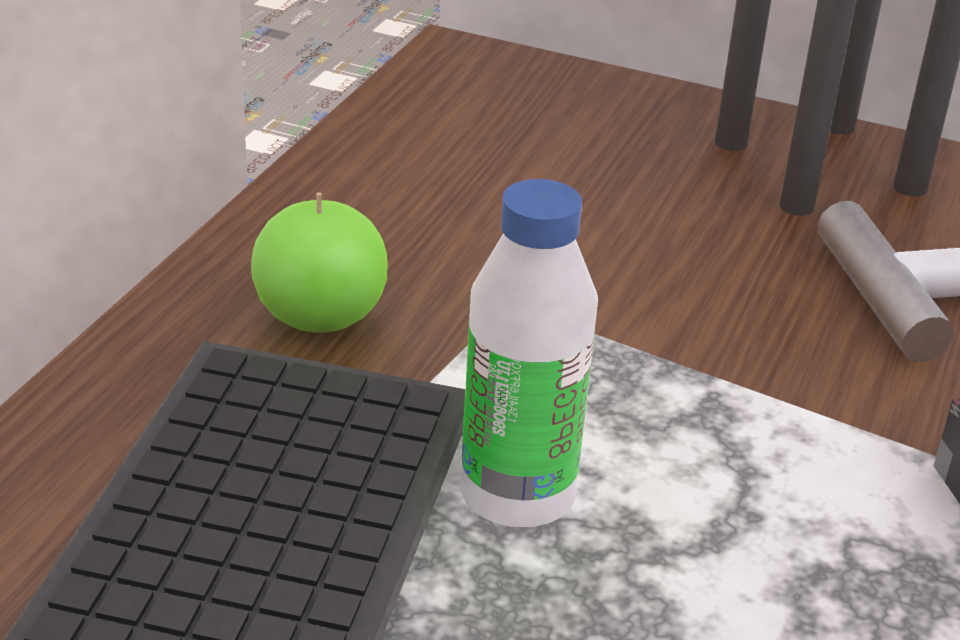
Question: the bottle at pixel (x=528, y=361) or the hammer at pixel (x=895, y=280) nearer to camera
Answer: the bottle

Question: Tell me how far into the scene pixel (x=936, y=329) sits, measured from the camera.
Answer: 0.748 m

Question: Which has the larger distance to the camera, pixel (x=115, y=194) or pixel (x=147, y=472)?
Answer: pixel (x=115, y=194)

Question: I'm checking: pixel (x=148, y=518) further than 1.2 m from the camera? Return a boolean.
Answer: false

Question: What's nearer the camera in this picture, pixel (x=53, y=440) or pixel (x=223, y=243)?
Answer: pixel (x=53, y=440)

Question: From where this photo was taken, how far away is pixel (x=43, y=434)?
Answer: 0.681 m

